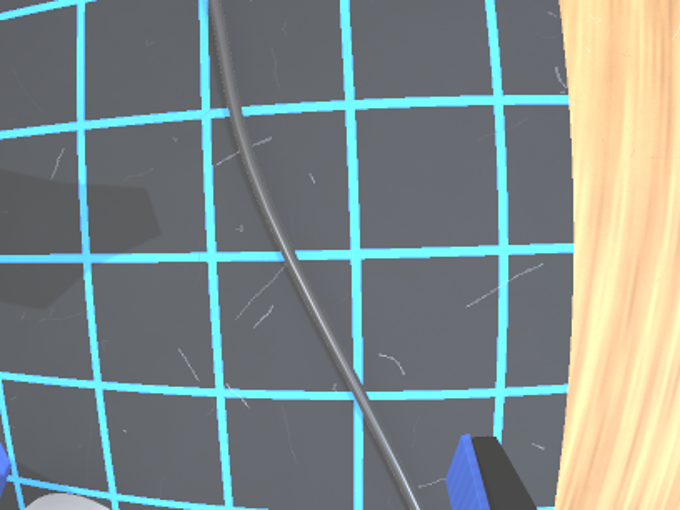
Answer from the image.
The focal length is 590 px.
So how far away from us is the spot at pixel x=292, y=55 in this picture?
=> 19 cm.
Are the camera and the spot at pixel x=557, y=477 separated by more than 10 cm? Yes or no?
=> Yes.
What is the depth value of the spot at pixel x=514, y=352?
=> 20 cm.
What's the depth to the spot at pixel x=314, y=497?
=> 21 cm.
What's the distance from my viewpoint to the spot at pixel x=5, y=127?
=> 20 cm.
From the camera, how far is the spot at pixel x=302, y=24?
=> 19 cm.
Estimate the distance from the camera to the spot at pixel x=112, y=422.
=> 21 cm.
